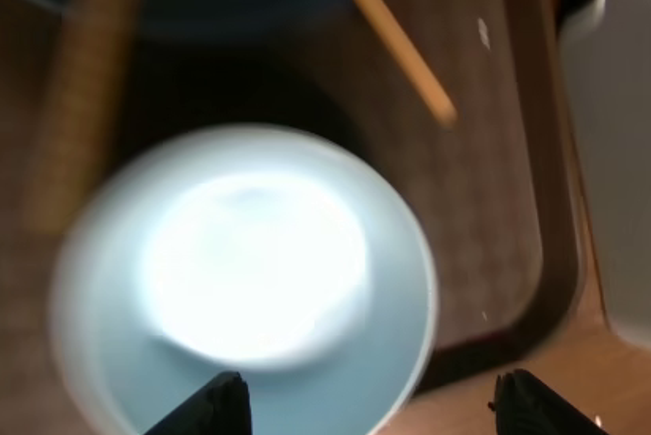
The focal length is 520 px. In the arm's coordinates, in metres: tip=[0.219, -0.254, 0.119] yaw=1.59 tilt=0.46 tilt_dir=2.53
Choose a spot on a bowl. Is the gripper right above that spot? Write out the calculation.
Bowl: at (247, 268)
Spot straight below the gripper: (281, 270)
Offset right in the picture ~ -0.014 m
Offset up in the picture ~ 0.001 m
Picture right, in the arm's axes = (cos(yaw), sin(yaw)) = (cos(1.59), sin(1.59)) = (-0.019, 1.000)
Picture up, in the arm's axes = (-sin(yaw), cos(yaw)) = (-1.000, -0.019)
Move = offset right * picture right + offset up * picture up = -0.014 * (-0.019, 1.000) + 0.001 * (-1.000, -0.019) = (-0.001, -0.014) m
New position = tip + move = (0.219, -0.254) + (-0.001, -0.014) = (0.218, -0.268) m
Length of the move = sqrt((-0.001)**2 + (-0.014)**2) = 0.014 m
Lined up (within 0.02 m)? 0.014 < 0.02, so yes
